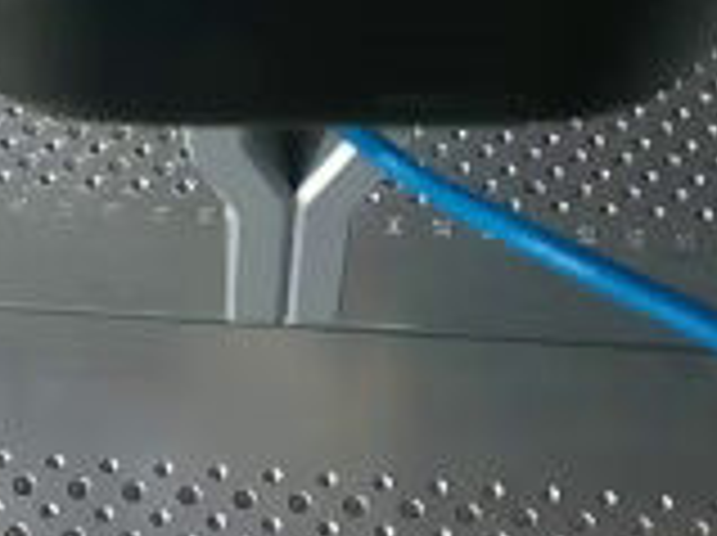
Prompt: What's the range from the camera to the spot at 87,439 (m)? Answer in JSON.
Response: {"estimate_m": 0.503}

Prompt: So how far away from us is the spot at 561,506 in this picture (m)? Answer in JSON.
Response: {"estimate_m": 0.512}

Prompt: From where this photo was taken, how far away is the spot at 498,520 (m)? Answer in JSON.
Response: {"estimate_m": 0.505}

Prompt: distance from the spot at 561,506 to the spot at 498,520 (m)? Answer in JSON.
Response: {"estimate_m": 0.024}

